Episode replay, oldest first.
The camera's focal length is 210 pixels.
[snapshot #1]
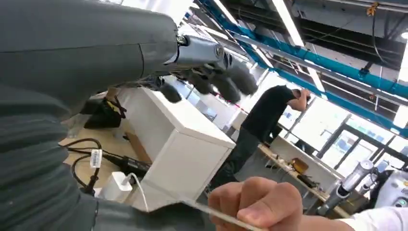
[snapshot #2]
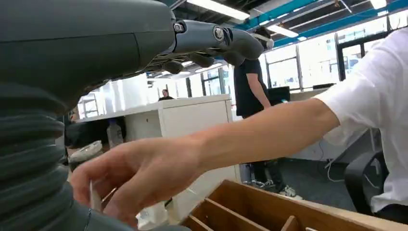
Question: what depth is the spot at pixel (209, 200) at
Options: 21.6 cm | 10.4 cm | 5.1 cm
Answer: 21.6 cm

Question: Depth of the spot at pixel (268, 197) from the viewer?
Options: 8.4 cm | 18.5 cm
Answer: 18.5 cm

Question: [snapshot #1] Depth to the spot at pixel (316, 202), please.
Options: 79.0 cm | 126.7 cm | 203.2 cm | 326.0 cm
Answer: 203.2 cm

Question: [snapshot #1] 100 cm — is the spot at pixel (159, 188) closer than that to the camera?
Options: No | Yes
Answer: Yes

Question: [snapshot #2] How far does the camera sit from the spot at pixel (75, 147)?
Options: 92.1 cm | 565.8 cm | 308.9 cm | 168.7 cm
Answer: 92.1 cm

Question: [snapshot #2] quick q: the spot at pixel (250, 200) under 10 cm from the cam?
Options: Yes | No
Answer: No

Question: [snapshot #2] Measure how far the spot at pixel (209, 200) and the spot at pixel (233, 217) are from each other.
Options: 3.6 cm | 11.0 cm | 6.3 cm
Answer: 3.6 cm

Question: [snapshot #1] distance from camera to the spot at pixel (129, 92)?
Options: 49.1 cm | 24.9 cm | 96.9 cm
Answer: 96.9 cm

